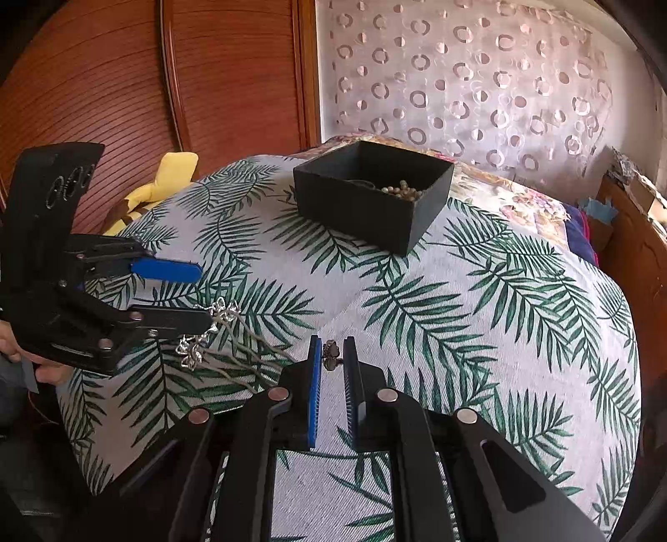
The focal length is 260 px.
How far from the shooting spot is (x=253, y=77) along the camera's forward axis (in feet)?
2.69

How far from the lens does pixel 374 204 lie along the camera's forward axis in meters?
0.20

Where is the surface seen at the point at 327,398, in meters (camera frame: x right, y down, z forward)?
(-0.003, 0.069, 0.140)

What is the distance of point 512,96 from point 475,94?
0.947 feet

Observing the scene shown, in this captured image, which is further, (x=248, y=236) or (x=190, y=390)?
(x=248, y=236)

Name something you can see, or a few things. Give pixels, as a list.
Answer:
- open black box [371,188]

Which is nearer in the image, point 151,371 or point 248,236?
point 151,371

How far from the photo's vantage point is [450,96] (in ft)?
4.56

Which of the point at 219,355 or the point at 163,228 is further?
the point at 163,228

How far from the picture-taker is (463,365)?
0.481 feet

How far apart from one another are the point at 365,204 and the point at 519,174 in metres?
2.04

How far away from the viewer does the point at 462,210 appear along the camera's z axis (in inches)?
10.94

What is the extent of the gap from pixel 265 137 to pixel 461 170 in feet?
3.23

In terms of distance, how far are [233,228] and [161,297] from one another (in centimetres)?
11.2

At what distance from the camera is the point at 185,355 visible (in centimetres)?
15.9

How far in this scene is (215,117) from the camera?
791 millimetres

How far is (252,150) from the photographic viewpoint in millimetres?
1034

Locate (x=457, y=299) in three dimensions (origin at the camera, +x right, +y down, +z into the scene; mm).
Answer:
(99, 14, 186)
